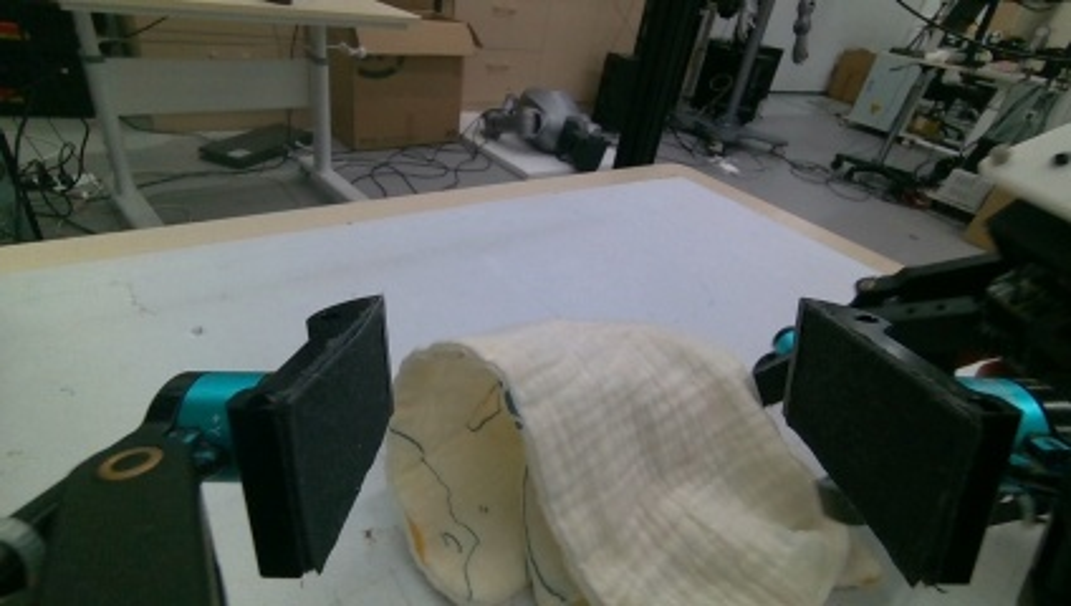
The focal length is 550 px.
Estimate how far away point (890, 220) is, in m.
2.711
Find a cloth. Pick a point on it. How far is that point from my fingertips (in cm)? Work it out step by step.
Where the fingertips would meet: at (582, 339), depth ≈ 11.4 cm
Cloth: at (599, 481), depth ≈ 18.7 cm
Forward = object depth - fingertip depth = 18.7 - 11.4 = 7.3 cm
Right of the fingertips ≈ 1.2 cm
Down from the fingertips ≈ 5.3 cm
Straight-line distance = √(forward² + right² + down²) = √(7.3² + 1.2² + 5.3²) = 9.1 cm
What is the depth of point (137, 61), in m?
1.450
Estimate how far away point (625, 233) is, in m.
0.476
